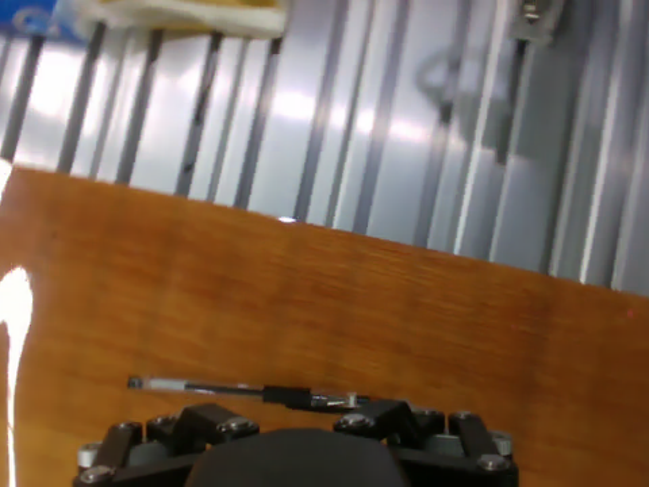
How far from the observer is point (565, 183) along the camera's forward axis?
400 mm

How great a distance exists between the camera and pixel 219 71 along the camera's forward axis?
0.41 m

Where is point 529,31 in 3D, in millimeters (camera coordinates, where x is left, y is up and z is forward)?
(-133, 138, 403)

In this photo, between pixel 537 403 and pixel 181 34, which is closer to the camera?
pixel 537 403

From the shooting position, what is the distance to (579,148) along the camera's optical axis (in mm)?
402

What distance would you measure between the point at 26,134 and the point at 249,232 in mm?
165

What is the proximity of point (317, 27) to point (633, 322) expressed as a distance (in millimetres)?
277

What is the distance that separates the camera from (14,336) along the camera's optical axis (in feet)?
1.28

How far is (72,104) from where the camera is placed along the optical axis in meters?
0.41

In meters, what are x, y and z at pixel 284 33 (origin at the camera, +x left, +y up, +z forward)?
(0.027, 0.141, 0.409)

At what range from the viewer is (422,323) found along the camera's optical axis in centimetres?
38.8

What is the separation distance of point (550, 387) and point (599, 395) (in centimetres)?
3.0

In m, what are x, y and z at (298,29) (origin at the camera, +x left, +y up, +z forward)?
(0.018, 0.144, 0.410)

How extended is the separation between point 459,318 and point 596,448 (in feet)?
0.37

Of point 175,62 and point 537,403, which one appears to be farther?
point 175,62

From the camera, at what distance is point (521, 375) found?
0.38m

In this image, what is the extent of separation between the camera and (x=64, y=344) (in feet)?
1.28

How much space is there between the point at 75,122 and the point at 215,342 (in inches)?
6.89

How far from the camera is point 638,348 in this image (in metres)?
0.39

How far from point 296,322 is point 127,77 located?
0.654ft
